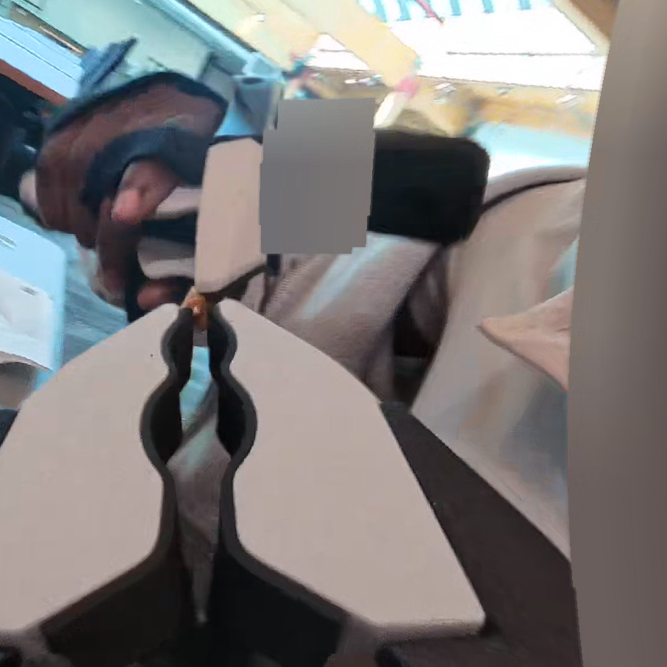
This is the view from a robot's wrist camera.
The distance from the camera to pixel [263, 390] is 98mm.
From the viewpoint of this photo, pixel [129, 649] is 67mm away.
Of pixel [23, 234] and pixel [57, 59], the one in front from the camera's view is pixel [23, 234].
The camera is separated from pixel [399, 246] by 367mm.
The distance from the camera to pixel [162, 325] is 111mm.
